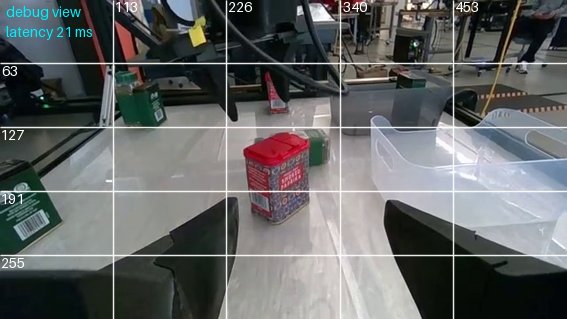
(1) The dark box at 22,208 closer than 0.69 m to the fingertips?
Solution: yep
